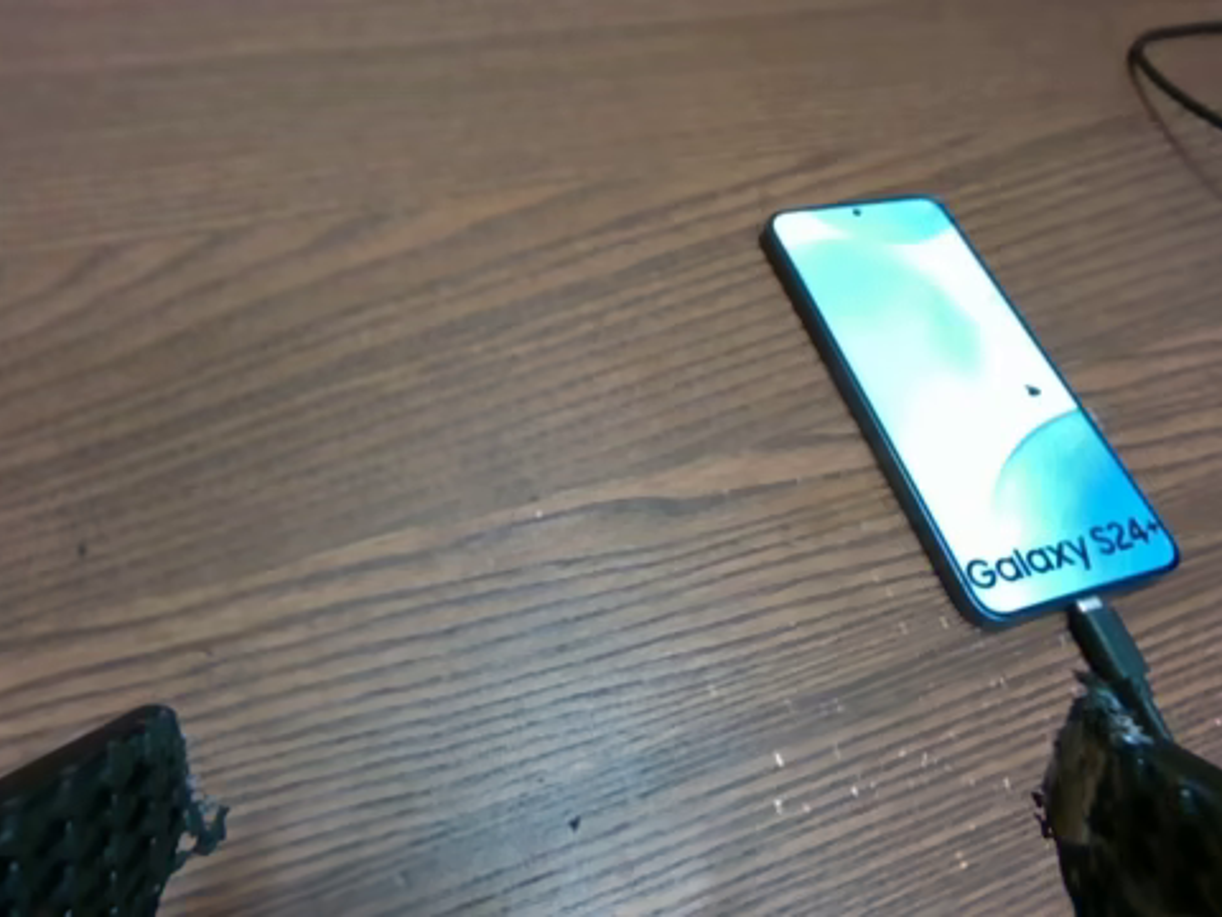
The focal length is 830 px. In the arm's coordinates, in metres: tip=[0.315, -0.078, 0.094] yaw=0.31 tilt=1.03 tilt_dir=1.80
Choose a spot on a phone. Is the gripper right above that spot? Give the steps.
Phone: at (1042, 533)
Going straight down, the gripper lands at: (520, 865)
Offset right in the image ≈ 0.145 m
Offset up in the image ≈ 0.090 m
Image right, in the arm's axes = (cos(yaw), sin(yaw)) = (cos(0.31), sin(0.31)) = (0.952, 0.305)
Image up, in the arm's axes = (-sin(yaw), cos(yaw)) = (-0.305, 0.952)
Move = offset right × image right + offset up × image up = 0.145 × (0.952, 0.305) + 0.090 × (-0.305, 0.952) = (0.111, 0.130) m
Target = tip + move = (0.315, -0.078) + (0.111, 0.130) = (0.426, 0.052) m
Length of the move = √(0.111² + 0.130²) = 0.171 m
Lined up (within 0.02 m)? 0.171 ≥ 0.02, so no
